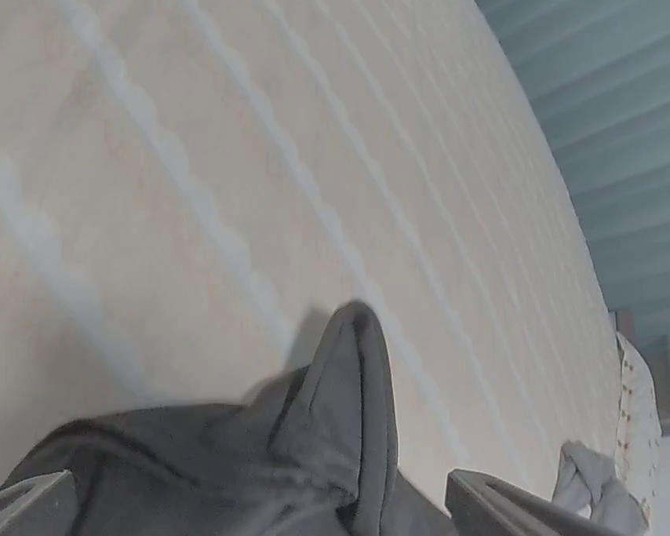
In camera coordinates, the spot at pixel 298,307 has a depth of 21.8 centimeters.
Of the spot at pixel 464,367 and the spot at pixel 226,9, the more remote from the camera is the spot at pixel 464,367.
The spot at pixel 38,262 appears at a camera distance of 12.5 centimeters.
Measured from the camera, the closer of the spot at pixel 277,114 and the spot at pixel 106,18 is the spot at pixel 106,18.
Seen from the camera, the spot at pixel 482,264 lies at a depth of 42.8 centimeters.
